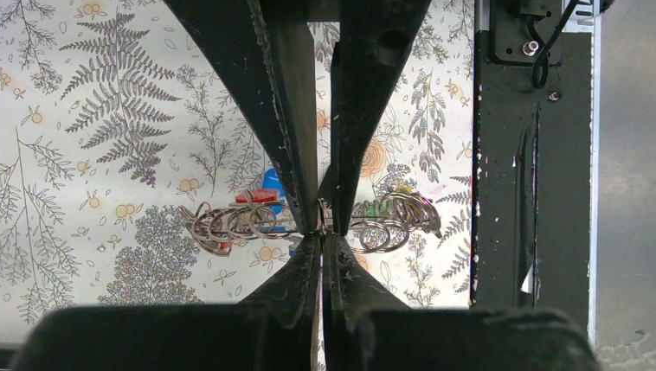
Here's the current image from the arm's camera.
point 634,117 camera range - 377 millimetres
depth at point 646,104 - 379 millimetres
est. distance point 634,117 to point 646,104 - 19 millimetres
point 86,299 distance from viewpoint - 323 millimetres
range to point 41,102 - 327 millimetres
